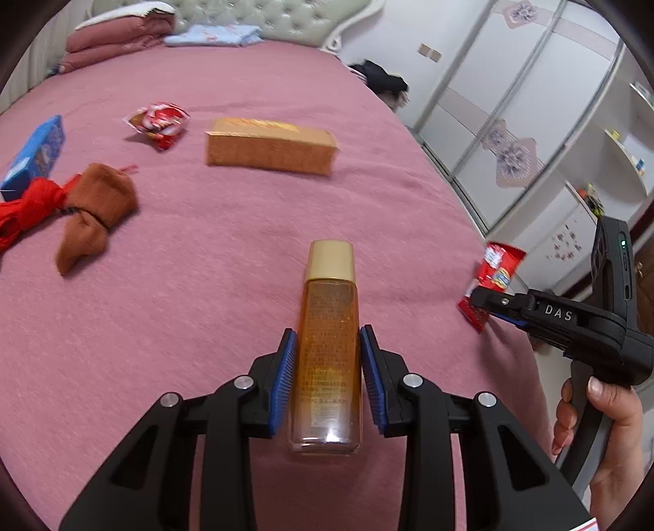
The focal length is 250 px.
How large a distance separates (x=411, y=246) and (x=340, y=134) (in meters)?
0.209

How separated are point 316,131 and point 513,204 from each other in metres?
1.337

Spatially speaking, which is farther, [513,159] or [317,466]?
[513,159]

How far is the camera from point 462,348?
6.93 inches

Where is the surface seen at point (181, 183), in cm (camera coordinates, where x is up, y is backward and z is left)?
(7.6, -17.7, 12.5)

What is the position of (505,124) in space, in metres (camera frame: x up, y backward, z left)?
(0.888, -1.019, -1.060)

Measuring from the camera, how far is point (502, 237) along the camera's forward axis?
1.188 meters

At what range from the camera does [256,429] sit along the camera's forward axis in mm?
62

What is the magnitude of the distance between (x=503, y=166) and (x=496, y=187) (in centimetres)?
14.3

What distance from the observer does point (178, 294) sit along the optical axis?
12.7 centimetres

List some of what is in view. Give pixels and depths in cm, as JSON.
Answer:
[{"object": "tan box", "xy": [269, 150], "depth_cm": 20.6}, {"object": "pink bed", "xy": [229, 253], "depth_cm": 15.5}, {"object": "amber bottle", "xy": [327, 360], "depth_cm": 10.2}]

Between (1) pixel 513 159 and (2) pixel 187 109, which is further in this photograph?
(1) pixel 513 159

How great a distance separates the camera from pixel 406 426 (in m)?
0.062

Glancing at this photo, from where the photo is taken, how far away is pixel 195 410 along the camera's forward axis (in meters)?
0.065

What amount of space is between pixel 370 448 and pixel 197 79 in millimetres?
613

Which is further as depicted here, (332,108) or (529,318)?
(332,108)

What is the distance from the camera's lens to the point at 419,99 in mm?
1594

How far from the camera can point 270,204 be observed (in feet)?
0.641
